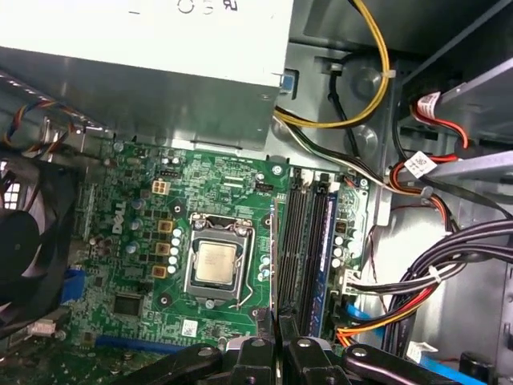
How wide should I open the fingers to get around the CPU socket?
A. 2.6 centimeters
B. 4.7 centimeters
B
Let me check the distance from the green motherboard seen at (136, 241) to the blue stick seen at (326, 249).
A. 15.2 centimeters
B. 9.8 centimeters
A
What is the longest dimension of the CPU socket?
A. 3.9 centimeters
B. 6.8 centimeters
B
between the green motherboard and the black fan which is further from camera
A. the black fan
B. the green motherboard
B
